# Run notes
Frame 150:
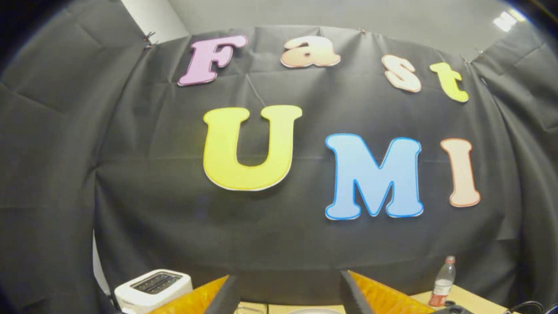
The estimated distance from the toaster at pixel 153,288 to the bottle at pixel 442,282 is 32.7 inches.
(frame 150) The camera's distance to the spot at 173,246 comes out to 24.8 inches.
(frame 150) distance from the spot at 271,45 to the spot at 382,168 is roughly 32.1 inches
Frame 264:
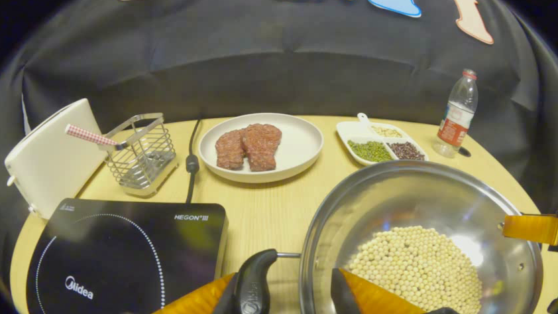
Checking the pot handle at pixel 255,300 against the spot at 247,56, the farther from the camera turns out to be the spot at 247,56.
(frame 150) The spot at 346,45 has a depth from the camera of 35.2 inches.
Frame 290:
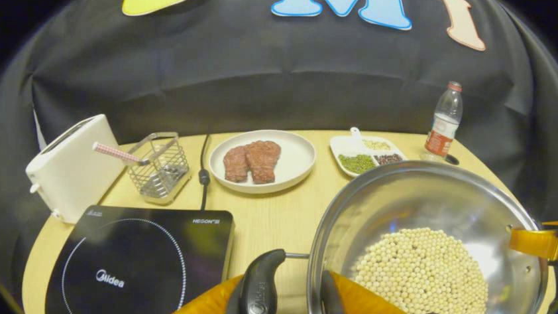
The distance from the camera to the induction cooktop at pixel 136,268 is 6.6 inches.
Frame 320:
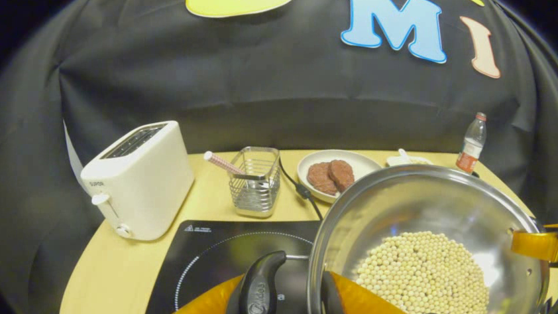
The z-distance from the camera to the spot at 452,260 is 6.3 inches.
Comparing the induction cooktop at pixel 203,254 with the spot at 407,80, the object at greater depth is the spot at 407,80.
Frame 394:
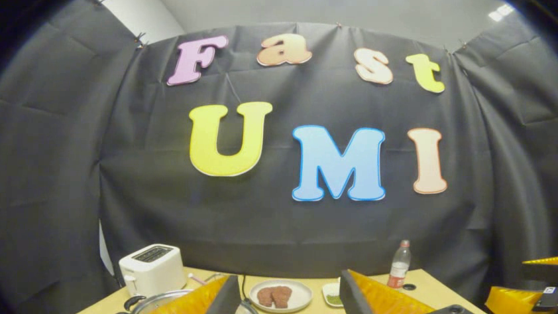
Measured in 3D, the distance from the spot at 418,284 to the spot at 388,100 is 35.7 inches.
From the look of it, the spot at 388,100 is 34.2 inches from the camera.
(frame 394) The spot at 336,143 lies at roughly 33.2 inches from the camera.
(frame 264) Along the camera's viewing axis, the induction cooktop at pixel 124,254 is 5.2 inches out.
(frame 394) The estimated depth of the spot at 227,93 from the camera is 35.6 inches.
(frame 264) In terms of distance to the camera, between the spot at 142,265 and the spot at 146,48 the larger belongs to the spot at 146,48.
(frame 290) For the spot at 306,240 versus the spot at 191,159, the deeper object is the spot at 191,159.
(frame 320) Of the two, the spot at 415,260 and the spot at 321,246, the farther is the spot at 415,260.
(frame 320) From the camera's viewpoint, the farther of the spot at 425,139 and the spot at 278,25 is the spot at 425,139.
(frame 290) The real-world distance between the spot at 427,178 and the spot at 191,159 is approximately 18.3 inches.
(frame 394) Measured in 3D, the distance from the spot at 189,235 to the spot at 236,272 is 10.6 inches.
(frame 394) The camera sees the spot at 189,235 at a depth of 30.5 inches.
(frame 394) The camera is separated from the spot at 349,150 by 32.3 inches.
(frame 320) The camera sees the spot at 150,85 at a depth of 19.8 inches.
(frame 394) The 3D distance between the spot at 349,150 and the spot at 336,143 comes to 2.5 inches.
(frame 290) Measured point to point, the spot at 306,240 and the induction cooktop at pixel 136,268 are 9.0 inches apart.
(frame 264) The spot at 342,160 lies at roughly 14.0 inches from the camera.
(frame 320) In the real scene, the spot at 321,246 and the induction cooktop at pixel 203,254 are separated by 7.9 inches, point to point.
